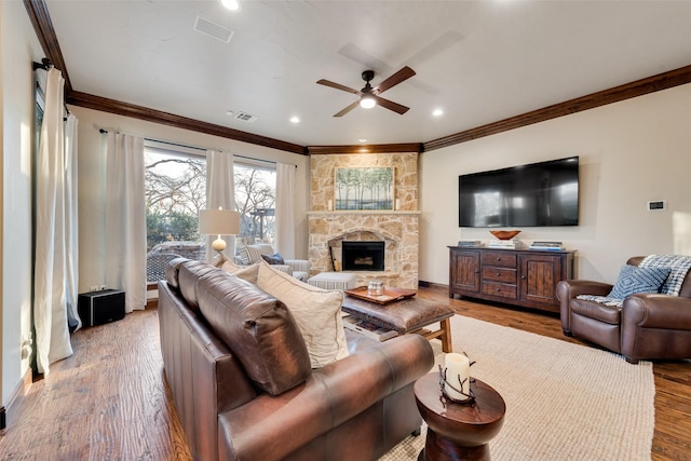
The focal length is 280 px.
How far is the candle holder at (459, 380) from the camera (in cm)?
108.9
